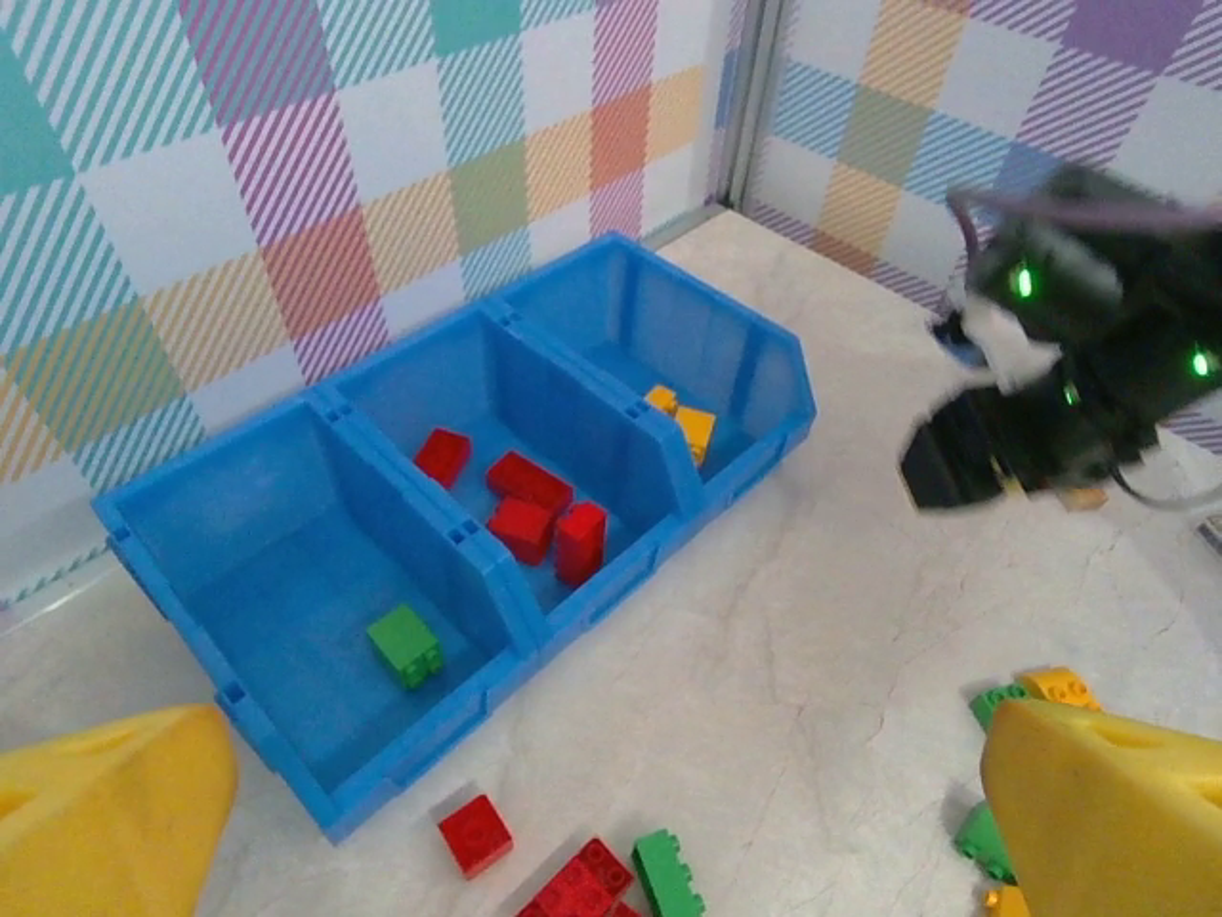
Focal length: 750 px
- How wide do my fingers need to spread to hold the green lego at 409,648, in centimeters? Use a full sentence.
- Edge to edge, the green lego at 409,648 spans 3.4 cm.
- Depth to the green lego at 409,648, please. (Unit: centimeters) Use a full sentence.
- From the viewpoint of this photo, the green lego at 409,648 is 48.1 cm away.
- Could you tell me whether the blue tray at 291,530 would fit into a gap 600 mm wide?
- Yes
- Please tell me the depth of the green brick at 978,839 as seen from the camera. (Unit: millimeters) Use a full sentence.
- The camera is separated from the green brick at 978,839 by 435 mm.
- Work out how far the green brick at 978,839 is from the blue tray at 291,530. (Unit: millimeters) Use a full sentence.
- A string stretched from the green brick at 978,839 to the blue tray at 291,530 would measure 503 mm.
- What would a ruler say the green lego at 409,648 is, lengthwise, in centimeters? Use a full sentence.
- In real life, the green lego at 409,648 is about 4.9 cm long.
